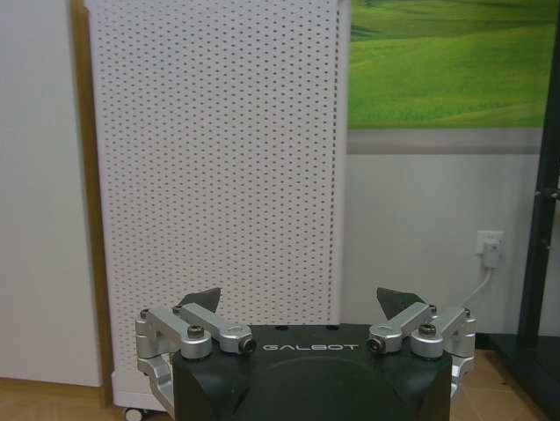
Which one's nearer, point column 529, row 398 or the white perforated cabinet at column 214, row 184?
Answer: The white perforated cabinet at column 214, row 184
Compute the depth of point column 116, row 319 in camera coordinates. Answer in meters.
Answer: 0.834 m
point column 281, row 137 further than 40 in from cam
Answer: No
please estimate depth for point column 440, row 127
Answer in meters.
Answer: 1.144 m
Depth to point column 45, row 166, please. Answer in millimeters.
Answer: 826 mm
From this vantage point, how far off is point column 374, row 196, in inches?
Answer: 47.6 in
